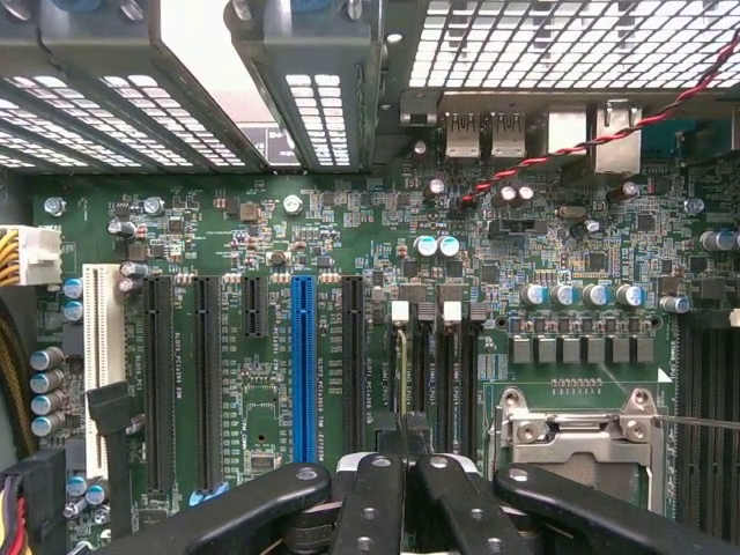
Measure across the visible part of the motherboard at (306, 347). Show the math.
Actual span ≈ 26.2 cm
Edges: (66, 360), (678, 329)
Span in pixels = √((678 − 66)² + (360 − 329)²) = 613 px
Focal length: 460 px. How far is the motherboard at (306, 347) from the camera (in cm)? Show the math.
Distance from the camera = focal length × actual span ÷ span in pixels = 460 × 26.2 ÷ 613 = 19.7 cm
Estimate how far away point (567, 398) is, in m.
0.19
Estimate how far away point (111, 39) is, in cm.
8.3
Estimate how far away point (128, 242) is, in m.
0.19
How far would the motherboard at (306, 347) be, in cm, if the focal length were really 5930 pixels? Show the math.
Distance from the camera = focal length × actual span ÷ span in pixels = 5930 × 26.2 ÷ 613 = 253.5 cm
